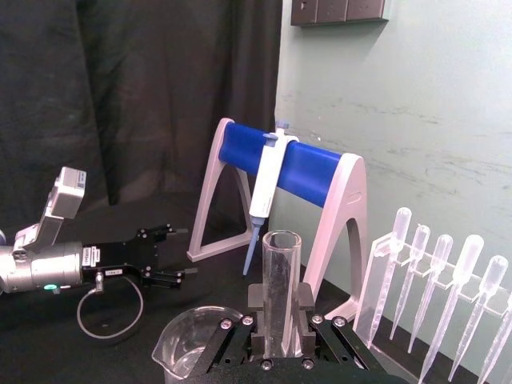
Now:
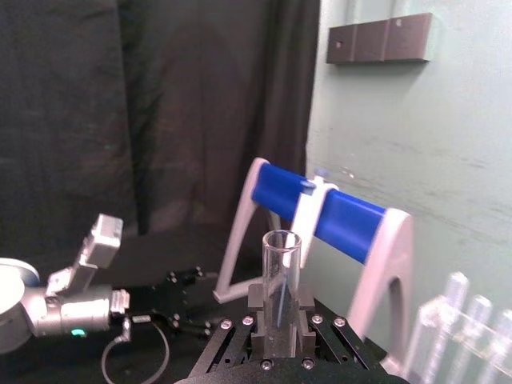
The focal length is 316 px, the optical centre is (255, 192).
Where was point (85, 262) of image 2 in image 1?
[50, 214]
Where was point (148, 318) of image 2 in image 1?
[120, 271]
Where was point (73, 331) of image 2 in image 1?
[45, 286]
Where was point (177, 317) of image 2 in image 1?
[148, 268]
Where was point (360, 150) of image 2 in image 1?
[326, 113]
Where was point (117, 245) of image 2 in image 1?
[81, 194]
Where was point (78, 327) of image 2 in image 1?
[49, 282]
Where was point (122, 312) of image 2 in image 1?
[94, 266]
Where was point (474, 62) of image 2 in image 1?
[429, 20]
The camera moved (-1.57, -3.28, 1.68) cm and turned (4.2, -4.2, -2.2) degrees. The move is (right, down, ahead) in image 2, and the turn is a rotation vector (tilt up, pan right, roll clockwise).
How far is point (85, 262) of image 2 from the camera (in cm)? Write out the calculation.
Match in image 1: (50, 214)
Lens distortion: small
Without the rotation = (50, 214) rotated by (-4.2, 4.2, 2.2) degrees = (79, 229)
Shift in y = 229 - 262 = -33 px
Pixels from centre = 229 - 192 = 37 px
Depth = (focal length * move down - pixels from centre * move ahead) / shift = (316 * (-3.28) - 37 * 1.68) / (-33) = (-1036.48 - 62.16) / (-33) = -1098.64 / (-33) = 33.3 cm
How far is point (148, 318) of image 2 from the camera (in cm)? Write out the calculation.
Match in image 1: (120, 271)
Lens distortion: small
Without the rotation = (120, 271) rotated by (-4.2, 4.2, 2.2) degrees = (141, 289)
Shift in y = 289 - 318 = -29 px
Pixels from centre = 289 - 192 = 97 px
Depth = (focal length * move down - pixels from centre * move ahead) / shift = (316 * (-3.28) - 97 * 1.68) / (-29) = (-1036.48 - 162.96) / (-29) = -1199.44 / (-29) = 41.4 cm
